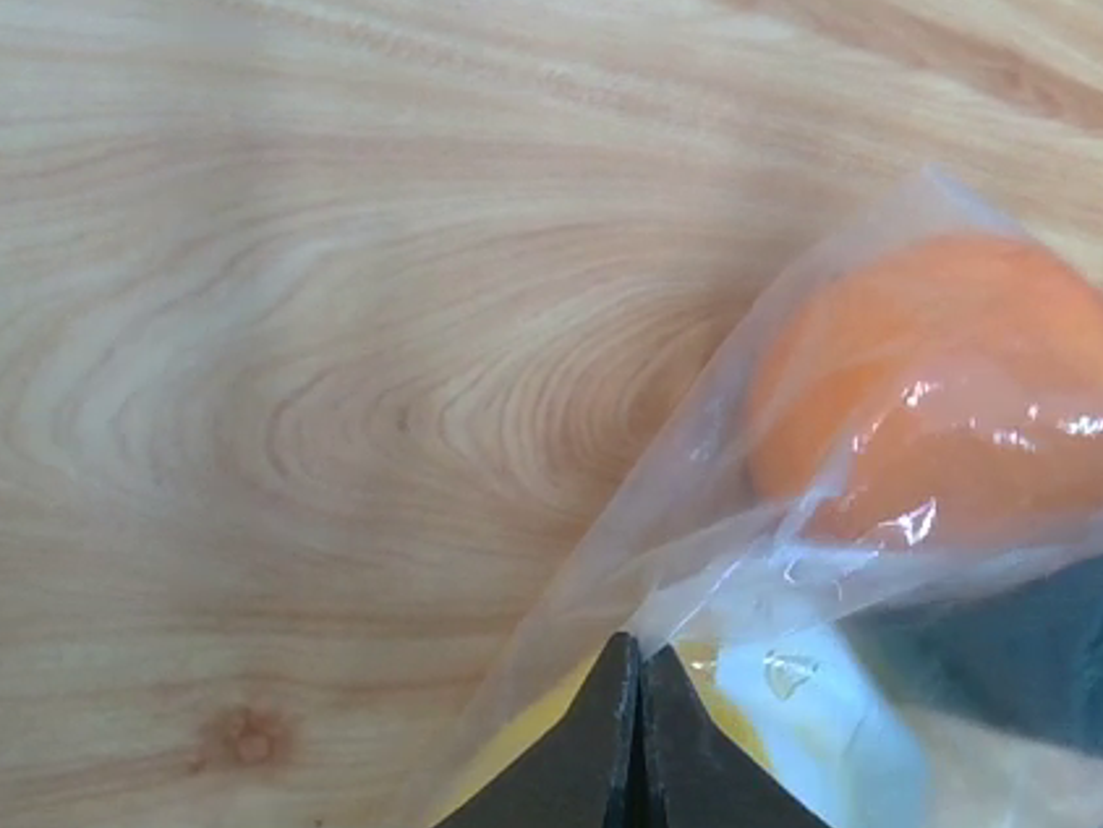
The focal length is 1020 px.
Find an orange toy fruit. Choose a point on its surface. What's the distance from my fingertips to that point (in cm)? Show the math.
Where the fingertips would meet: pixel (637, 665), depth ≈ 14.9 cm
Orange toy fruit: pixel (968, 393), depth ≈ 19.6 cm
Ahead = object depth − fingertip depth = 19.6 − 14.9 = 4.7 cm
Right of the fingertips ≈ 6.3 cm
Down from the fingertips ≈ -4.6 cm
Distance = √(ahead² + right² + down²) = √(4.7² + 6.3² + (-4.6)²) = 9.1 cm
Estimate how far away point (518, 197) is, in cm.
18.5
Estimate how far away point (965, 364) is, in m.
0.198
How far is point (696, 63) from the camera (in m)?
0.209
